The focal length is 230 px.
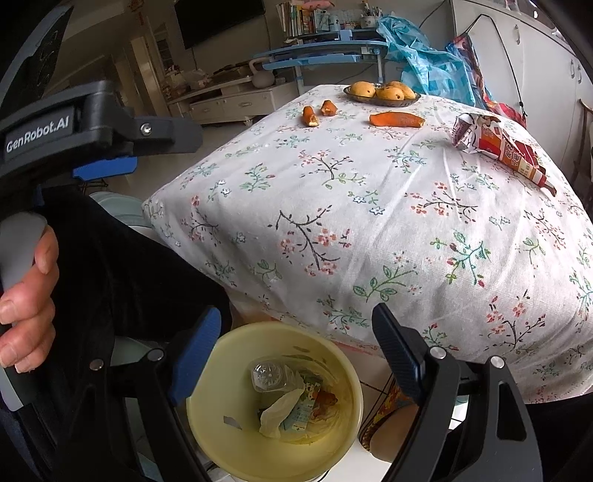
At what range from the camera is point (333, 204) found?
0.15 m

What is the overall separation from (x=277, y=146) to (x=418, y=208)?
17.1cm

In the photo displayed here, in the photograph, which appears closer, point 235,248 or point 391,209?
point 391,209

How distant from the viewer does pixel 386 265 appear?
0.408 feet

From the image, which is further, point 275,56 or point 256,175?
point 275,56

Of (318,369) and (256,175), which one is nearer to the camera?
(256,175)

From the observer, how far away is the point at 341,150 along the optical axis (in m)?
0.21

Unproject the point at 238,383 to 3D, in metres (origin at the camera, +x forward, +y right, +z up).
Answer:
(0.332, -0.098, -0.229)

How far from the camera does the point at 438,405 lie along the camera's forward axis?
4.4 cm

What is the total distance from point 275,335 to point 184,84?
2.71 meters

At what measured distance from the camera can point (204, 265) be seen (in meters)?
0.23

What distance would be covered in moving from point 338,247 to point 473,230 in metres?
0.10

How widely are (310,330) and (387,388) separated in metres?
0.32

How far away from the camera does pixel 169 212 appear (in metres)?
0.22

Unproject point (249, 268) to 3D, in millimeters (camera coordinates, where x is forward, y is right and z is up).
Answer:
(193, -40, -17)

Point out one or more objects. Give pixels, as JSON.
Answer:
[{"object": "bin", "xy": [274, 400]}]

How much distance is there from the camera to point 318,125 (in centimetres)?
27.3

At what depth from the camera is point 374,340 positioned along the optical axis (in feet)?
0.58
